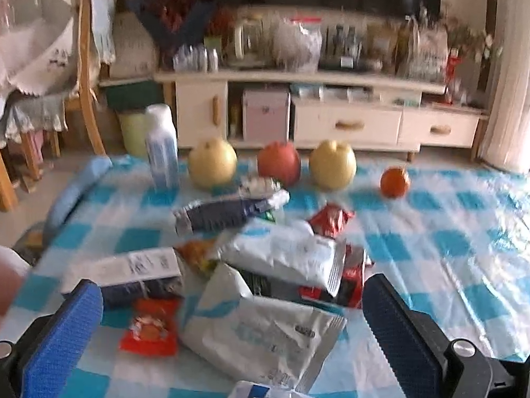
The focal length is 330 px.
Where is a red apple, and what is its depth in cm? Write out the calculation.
Pixel: (278, 160)
Endpoints: (257, 164), (300, 164)
Size in pixels = 300 - 257 = 43 px
Physical size ≈ 7.0 cm
Distance = focal length × physical size / size in pixels = 330 × 7.0 / 43 = 53.7 cm
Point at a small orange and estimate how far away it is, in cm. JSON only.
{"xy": [396, 179], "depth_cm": 48.4}
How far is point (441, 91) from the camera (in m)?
1.374
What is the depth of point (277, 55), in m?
1.393
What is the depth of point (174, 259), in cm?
34.8
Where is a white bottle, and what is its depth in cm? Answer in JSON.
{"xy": [161, 138], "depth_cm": 48.4}
